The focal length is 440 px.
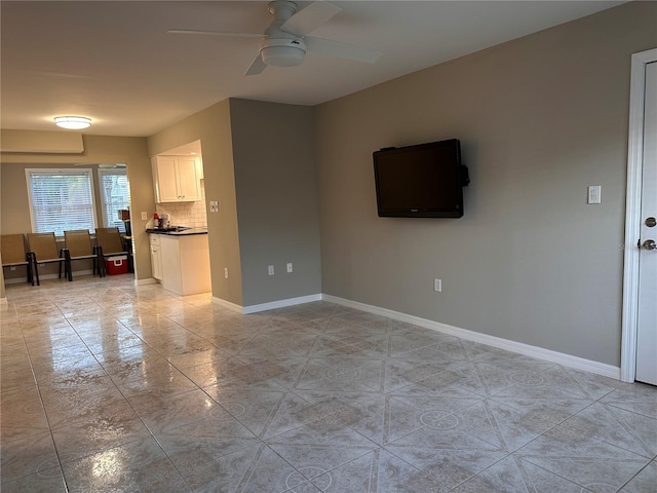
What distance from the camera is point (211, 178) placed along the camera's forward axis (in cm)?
530

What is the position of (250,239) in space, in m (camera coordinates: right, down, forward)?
(-0.88, -0.08, 4.98)

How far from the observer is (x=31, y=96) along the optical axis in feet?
13.7

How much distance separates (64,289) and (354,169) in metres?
5.41

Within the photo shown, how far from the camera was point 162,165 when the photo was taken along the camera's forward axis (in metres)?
6.85

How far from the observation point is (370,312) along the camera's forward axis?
4.84 metres

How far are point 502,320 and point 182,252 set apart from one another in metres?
4.29

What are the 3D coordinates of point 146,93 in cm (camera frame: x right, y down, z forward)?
(-179, -150, 432)

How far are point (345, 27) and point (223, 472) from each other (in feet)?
8.86

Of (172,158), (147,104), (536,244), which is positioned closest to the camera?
(536,244)

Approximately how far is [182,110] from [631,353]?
195 inches

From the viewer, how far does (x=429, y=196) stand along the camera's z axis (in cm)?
380

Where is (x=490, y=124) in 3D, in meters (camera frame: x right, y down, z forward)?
(1.28, -0.96, 3.47)

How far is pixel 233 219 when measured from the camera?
16.2 feet

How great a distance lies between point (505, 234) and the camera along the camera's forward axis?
344 centimetres

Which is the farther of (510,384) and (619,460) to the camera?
(510,384)

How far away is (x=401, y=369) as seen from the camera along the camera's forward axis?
3.24 meters

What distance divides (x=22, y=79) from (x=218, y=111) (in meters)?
1.85

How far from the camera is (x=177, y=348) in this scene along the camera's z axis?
3918 mm

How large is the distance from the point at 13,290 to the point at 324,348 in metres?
6.24

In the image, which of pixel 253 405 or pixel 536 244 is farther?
pixel 536 244

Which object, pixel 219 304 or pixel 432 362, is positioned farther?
pixel 219 304

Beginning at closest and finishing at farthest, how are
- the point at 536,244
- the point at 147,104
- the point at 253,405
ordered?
the point at 253,405 → the point at 536,244 → the point at 147,104
